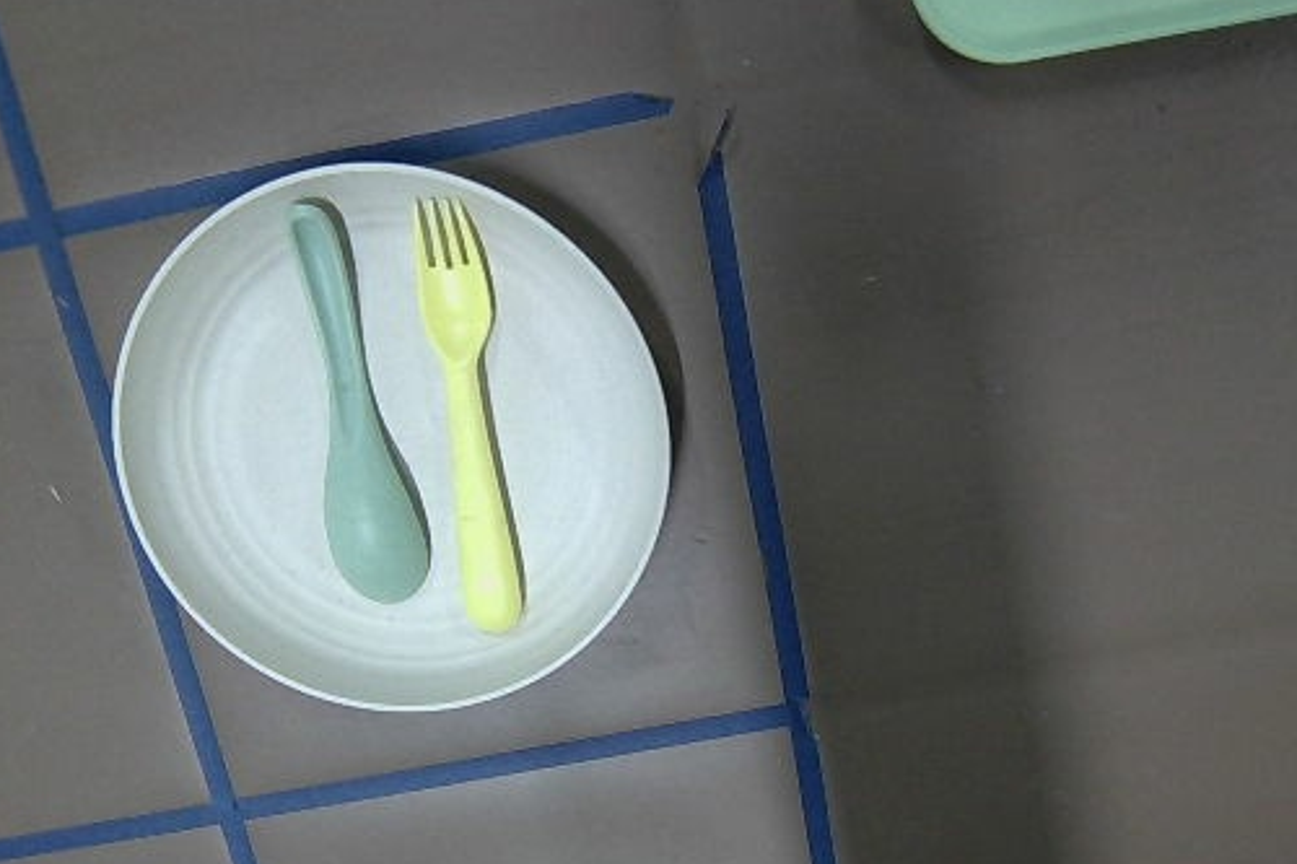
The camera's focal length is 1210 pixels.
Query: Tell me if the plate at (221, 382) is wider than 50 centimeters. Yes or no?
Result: no
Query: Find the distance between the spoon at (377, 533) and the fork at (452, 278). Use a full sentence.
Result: A straight line from the spoon at (377, 533) to the fork at (452, 278) would be 10.1 centimeters long.
